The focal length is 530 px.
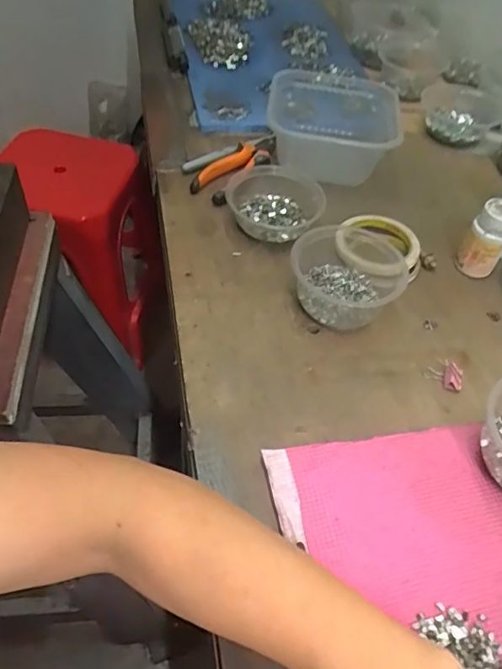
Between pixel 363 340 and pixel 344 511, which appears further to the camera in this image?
pixel 363 340

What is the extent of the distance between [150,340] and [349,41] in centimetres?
77.1

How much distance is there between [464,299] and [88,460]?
1.514 ft

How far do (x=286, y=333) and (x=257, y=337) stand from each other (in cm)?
3.0

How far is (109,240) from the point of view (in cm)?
111.4

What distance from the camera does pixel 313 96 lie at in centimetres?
77.0

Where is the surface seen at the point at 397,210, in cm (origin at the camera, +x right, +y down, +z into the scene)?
(18.9, -16.0, 68.4)

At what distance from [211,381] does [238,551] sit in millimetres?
217

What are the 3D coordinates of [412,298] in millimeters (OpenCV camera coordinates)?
(177, -39, 585)

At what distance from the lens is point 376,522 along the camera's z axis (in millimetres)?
415

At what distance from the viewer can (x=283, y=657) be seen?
0.285 meters

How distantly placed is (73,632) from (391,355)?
2.687 feet

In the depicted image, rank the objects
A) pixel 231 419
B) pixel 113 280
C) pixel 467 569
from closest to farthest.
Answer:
pixel 467 569
pixel 231 419
pixel 113 280

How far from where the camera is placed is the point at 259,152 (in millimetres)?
698

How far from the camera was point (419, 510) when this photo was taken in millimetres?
425

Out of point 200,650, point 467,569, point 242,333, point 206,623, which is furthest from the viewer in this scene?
point 200,650

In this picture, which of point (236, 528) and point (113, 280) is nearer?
point (236, 528)

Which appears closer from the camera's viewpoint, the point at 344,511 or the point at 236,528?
the point at 236,528

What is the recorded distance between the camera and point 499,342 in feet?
1.850

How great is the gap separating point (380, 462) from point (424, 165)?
48.9 centimetres

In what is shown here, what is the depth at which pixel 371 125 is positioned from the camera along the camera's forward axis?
2.468ft

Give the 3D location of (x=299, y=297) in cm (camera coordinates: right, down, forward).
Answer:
(4.9, -3.7, 54.1)

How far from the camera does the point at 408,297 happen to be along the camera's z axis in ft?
1.912
